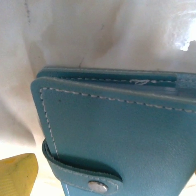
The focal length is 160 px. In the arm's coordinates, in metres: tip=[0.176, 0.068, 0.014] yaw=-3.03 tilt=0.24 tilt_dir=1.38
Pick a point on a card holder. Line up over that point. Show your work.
Card holder: at (127, 139)
Where the gripper would land: (116, 160)
Gap right in the image: about 0.005 m
Gap up in the image: about 0.036 m
Image right, in the arm's axes = (cos(yaw), sin(yaw)) = (cos(-3.03), sin(-3.03)) = (-0.994, -0.111)
Image up, in the arm's axes = (-sin(yaw), cos(yaw)) = (0.111, -0.994)
Move = gap right * image right + gap up * image up = 0.005 * (-0.994, -0.111) + 0.036 * (0.111, -0.994) = (-0.001, -0.036) m
New position = tip + move = (0.176, 0.068) + (-0.001, -0.036) = (0.175, 0.032) m
Distance to move = sqrt((-0.001)^2 + (-0.036)^2) = 0.036 m
Lined up before the move (within 0.02 m)? 0.036 >= 0.02, so no
